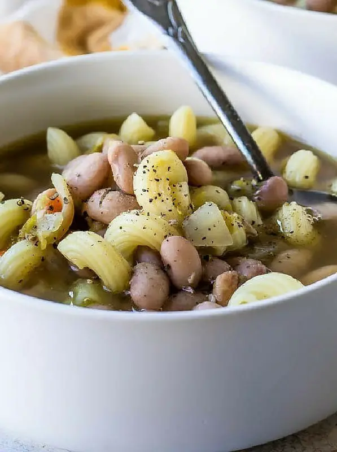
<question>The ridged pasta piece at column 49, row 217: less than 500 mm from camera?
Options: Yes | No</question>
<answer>Yes</answer>
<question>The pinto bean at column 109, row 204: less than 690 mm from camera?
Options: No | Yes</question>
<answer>Yes</answer>
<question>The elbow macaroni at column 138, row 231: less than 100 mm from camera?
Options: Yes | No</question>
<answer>No</answer>
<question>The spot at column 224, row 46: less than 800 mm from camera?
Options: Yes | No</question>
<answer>Yes</answer>
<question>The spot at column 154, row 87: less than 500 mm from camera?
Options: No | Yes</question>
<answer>Yes</answer>
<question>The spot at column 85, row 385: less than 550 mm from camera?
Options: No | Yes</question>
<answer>Yes</answer>
